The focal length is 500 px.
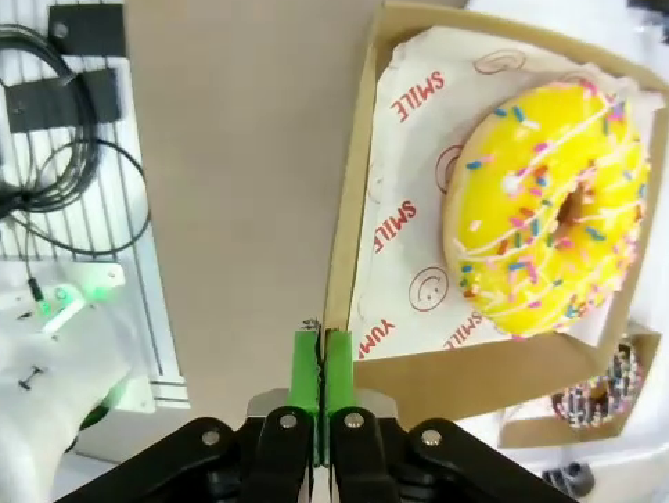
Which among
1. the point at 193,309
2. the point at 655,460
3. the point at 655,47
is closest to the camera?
the point at 655,47

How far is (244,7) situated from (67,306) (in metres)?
0.427

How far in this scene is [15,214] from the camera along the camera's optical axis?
55.2 centimetres

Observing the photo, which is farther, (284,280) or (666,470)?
(666,470)

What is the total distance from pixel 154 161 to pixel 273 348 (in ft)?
0.634

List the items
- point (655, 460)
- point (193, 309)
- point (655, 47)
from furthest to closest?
1. point (655, 460)
2. point (193, 309)
3. point (655, 47)

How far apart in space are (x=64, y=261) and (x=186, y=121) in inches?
13.09

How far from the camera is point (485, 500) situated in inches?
3.39

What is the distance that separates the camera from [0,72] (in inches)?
18.78

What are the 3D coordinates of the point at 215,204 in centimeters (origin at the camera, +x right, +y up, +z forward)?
(-9.4, 3.7, 38.9)

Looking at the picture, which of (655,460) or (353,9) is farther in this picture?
(655,460)

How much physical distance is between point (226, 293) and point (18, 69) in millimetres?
369

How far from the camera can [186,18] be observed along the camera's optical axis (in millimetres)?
329

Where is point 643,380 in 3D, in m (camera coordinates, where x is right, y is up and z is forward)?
(0.294, -0.124, 0.405)

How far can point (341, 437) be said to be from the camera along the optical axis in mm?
98

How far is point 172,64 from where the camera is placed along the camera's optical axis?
343 millimetres

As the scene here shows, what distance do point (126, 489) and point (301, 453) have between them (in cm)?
3.5

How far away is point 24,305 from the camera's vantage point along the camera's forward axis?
575 millimetres

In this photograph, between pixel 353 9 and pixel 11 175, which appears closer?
pixel 353 9

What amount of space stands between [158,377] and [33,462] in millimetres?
260

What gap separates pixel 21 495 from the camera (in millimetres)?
382

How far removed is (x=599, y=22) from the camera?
0.983 feet

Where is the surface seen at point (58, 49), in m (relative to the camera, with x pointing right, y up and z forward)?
(-0.298, 0.219, 0.458)
